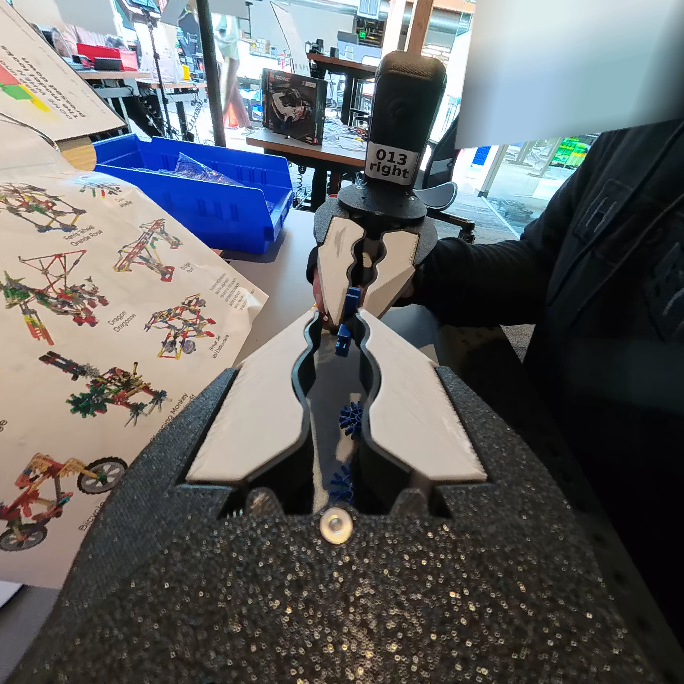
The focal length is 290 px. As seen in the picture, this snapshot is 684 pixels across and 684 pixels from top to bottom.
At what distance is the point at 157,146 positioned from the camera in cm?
53.1

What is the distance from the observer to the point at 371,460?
0.072 m

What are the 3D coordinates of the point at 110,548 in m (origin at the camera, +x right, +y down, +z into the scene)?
(-0.042, 0.037, 0.052)

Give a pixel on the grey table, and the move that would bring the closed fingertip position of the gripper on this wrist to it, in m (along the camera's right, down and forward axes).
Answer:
[281,255], offset (-0.101, -0.128, 0.326)

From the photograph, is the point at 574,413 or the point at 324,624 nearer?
the point at 324,624

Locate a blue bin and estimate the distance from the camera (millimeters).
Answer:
(207, 200), 405 millimeters

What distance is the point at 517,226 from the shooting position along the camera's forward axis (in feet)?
10.373

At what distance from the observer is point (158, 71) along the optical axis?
222.0 centimetres

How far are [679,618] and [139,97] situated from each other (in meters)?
3.533

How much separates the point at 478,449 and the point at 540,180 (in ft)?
16.810

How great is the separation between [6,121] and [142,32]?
3.249 m

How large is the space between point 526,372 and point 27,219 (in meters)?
0.406

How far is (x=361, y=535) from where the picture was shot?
50 mm

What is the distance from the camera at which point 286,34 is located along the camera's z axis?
157.0cm

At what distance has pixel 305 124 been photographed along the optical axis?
4.866 feet

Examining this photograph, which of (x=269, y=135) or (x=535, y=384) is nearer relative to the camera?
(x=535, y=384)

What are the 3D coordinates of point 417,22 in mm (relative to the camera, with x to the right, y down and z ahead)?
(726, -3079, 2766)

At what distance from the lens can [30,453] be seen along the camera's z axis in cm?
9.8

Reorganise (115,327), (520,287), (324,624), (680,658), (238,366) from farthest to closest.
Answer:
1. (520,287)
2. (680,658)
3. (115,327)
4. (238,366)
5. (324,624)
